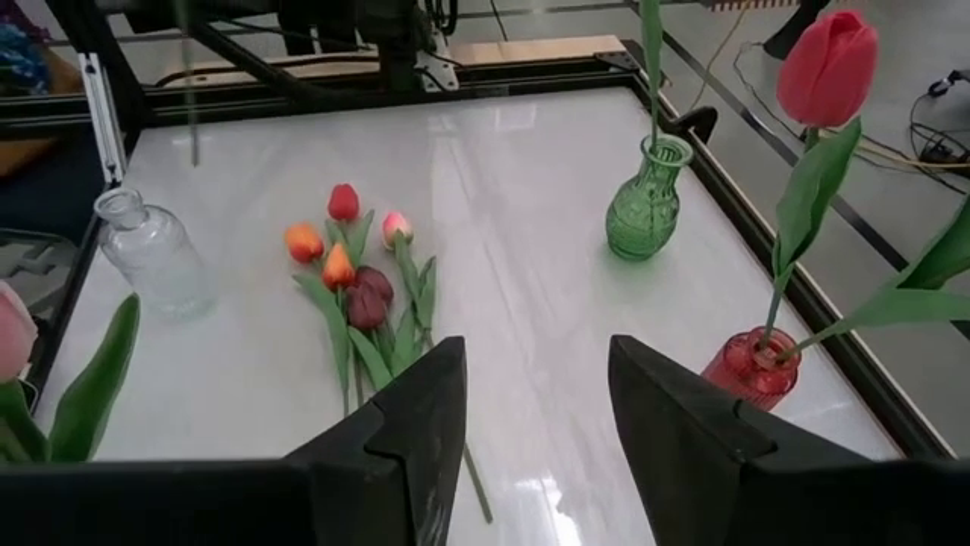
- Would a hand coming straight in from the left edge of the frame pass the red-pink tulip at [829, 65]'s horizontal position before reaching the orange tulip at [338, 270]'s?
- No
- If the red-pink tulip at [829, 65] stays put and the orange tulip at [338, 270] is nudged so they touch, which way is the orange tulip at [338, 270] nudged, left or right, as the camera sees it?
- Right
- Which direction, left or right, is a sideways-moving arm going if it passes over the broad leaf at [816, 179] before the green leaf at [88, 396]?
- Left
- If this photo were flipped vertically, which side of the green leaf at [88, 396] would the broad leaf at [816, 179] appear on, left or right?
- Right
- Leaving out the nearer of the green leaf at [88, 396] and the orange tulip at [338, 270] to the camera, is the orange tulip at [338, 270] the one left?
- Yes
- Cutting away the image from the top down, is the broad leaf at [816, 179] gone before the red-pink tulip at [829, 65]?
- No
